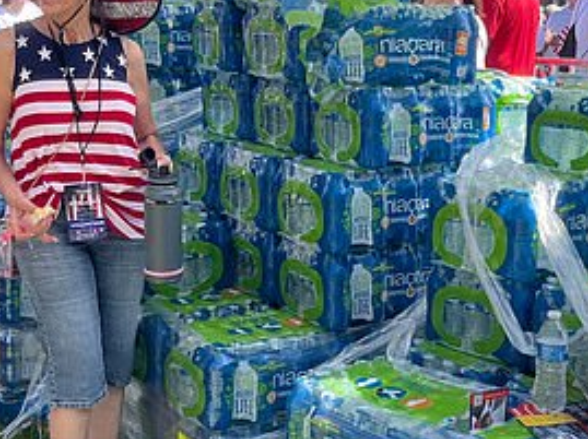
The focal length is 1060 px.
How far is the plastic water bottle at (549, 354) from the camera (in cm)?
294.7
